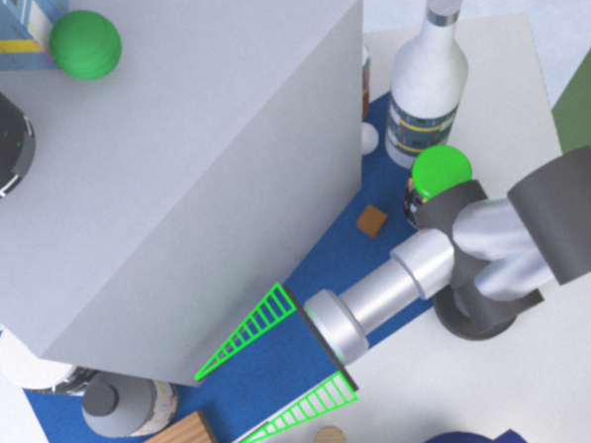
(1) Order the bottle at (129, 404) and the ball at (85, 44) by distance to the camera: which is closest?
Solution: ball
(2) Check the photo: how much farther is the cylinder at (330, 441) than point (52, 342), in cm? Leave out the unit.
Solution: 32.4
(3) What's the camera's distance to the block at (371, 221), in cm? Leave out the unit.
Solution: 78.5
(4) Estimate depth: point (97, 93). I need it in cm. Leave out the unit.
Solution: 43.9
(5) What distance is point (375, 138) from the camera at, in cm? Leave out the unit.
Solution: 80.9
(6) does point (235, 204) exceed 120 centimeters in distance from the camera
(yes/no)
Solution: no
